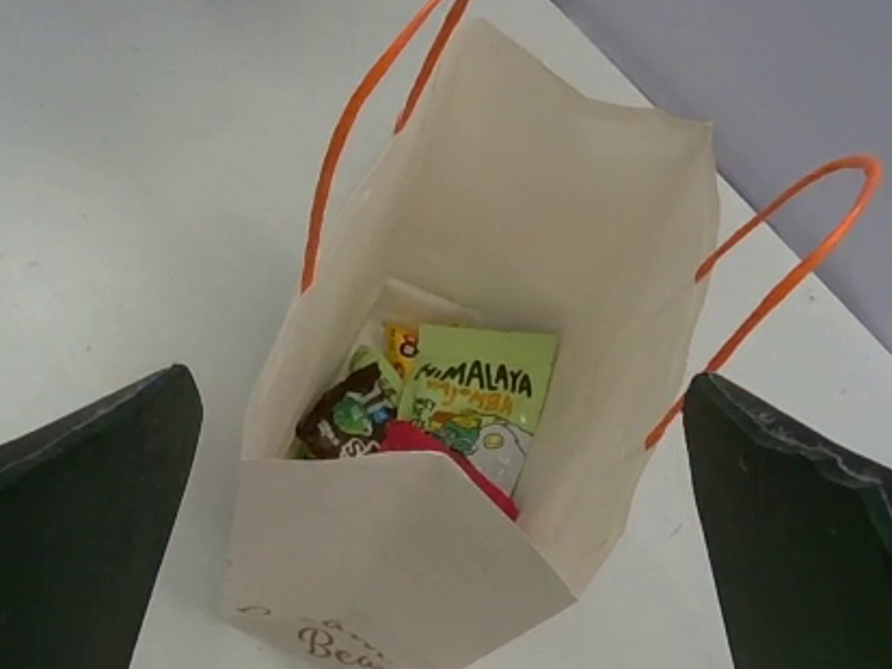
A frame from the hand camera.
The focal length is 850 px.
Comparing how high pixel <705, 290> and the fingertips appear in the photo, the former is higher.
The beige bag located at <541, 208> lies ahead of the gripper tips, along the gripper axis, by 212 millimeters.
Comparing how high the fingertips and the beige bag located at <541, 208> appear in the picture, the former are lower.
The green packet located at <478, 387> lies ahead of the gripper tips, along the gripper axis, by 188 millimeters.
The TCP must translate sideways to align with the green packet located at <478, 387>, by 6 millimeters right.
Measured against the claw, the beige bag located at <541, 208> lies right.
